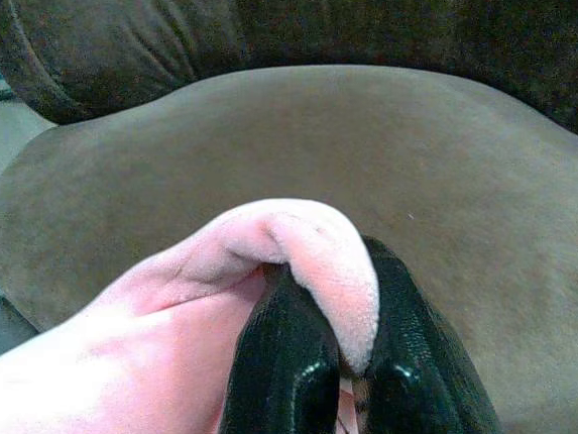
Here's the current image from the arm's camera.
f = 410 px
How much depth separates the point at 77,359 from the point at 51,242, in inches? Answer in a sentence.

The point at 51,242 is more remote from the camera than the point at 77,359 by 9.8 in.

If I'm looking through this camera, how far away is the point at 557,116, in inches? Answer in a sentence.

The z-distance from the camera to the point at 557,116 is 17.8 in.

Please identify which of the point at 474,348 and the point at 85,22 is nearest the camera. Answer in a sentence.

Between the point at 85,22 and the point at 474,348, the nearer to the camera turns out to be the point at 474,348.

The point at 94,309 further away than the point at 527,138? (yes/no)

No

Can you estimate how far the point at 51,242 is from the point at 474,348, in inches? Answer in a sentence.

The Euclidean distance from the point at 474,348 to the point at 51,242 measures 13.3 in.

